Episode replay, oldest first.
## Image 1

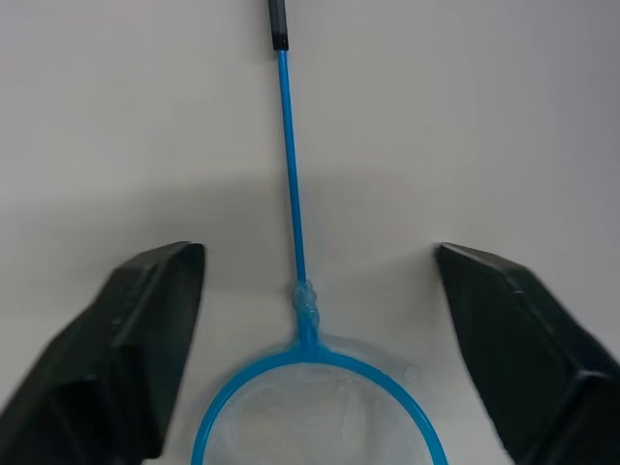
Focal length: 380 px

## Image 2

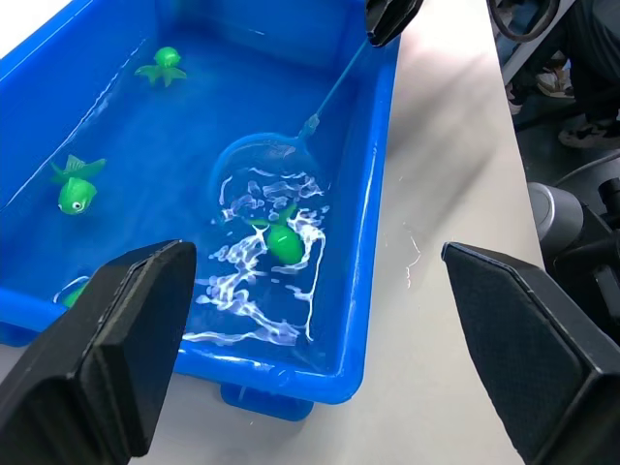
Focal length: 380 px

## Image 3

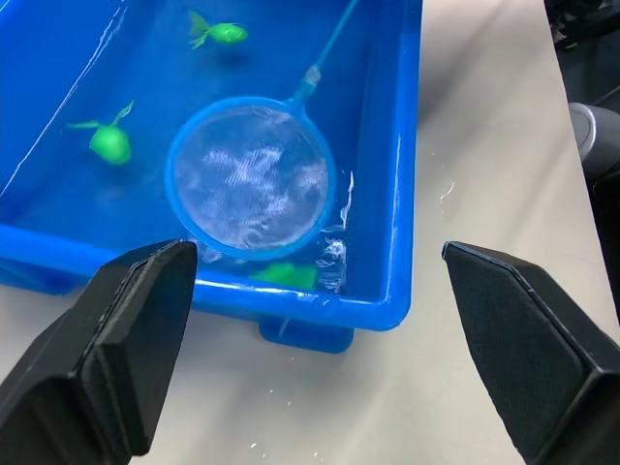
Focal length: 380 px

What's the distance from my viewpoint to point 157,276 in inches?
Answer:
That's 3 inches.
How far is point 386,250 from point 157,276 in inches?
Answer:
I'd say 3 inches.
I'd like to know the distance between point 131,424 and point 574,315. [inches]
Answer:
They're about 3 inches apart.
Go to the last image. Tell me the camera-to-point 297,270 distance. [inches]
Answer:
Approximately 7 inches.
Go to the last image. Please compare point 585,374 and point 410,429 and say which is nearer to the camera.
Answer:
Pretty sure it's point 585,374.
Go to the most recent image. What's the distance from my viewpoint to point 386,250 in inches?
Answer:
Close to 5 inches.
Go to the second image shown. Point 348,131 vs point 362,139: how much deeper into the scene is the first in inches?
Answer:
I'd say 2 inches.
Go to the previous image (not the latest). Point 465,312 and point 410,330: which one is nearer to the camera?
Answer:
Point 465,312 is closest.
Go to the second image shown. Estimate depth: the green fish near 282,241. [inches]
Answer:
Approximately 7 inches.
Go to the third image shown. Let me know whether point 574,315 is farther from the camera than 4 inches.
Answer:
No.
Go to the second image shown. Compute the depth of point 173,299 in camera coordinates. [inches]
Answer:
I'd estimate 3 inches.
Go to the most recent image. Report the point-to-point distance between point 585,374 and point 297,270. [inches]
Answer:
Estimated: 5 inches.
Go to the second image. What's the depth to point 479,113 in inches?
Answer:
Estimated at 13 inches.
